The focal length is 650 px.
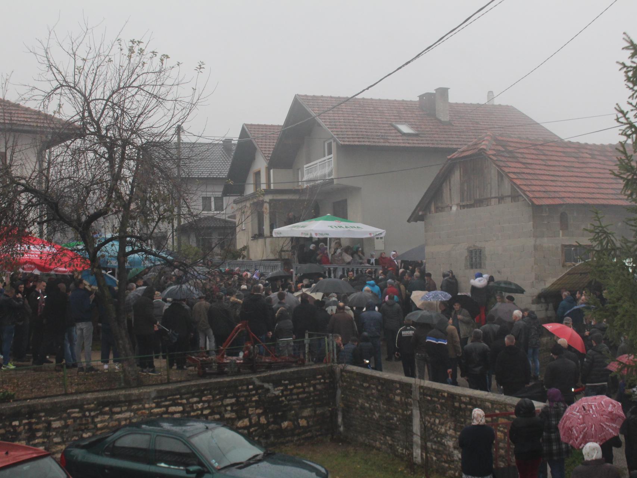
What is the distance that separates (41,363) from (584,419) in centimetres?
1021

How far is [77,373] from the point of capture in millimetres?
11627

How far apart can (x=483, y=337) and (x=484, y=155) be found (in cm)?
825

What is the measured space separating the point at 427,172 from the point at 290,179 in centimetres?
777

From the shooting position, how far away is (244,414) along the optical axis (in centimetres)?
1257

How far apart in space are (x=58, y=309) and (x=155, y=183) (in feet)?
11.3

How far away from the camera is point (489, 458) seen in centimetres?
801

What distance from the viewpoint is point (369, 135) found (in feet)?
93.3

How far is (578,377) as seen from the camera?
11.0 m

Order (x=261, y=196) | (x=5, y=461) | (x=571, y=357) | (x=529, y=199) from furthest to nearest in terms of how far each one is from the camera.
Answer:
(x=261, y=196), (x=529, y=199), (x=571, y=357), (x=5, y=461)

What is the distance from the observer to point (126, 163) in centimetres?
1159

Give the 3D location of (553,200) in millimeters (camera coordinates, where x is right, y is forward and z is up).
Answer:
(6291, 17489, 1024)

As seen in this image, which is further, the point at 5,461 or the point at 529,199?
the point at 529,199

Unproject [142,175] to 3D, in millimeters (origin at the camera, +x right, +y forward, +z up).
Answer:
(-3046, 11303, 1103)

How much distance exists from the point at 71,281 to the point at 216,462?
9969 mm

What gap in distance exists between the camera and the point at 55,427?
10.9m

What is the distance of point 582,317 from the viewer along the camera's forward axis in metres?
14.5

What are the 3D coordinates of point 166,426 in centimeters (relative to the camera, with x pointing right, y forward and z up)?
(-211, 905, -260)

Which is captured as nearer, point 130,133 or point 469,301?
point 130,133

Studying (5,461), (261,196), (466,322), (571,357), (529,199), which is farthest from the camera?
(261,196)

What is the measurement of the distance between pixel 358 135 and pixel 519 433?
2143 centimetres

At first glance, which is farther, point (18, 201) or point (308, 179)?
point (308, 179)

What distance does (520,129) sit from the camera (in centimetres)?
3353
